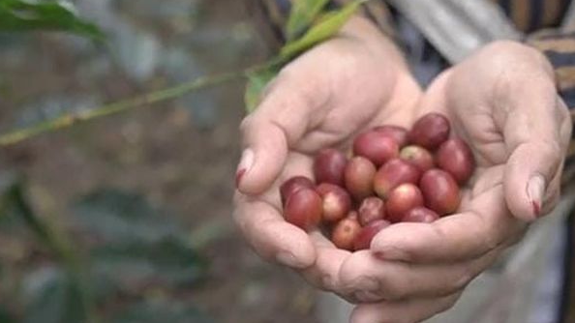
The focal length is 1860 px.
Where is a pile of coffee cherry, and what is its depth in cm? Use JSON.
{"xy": [380, 182], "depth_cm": 90.8}
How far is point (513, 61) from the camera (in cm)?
89.5
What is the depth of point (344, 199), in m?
0.904
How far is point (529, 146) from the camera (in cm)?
83.4
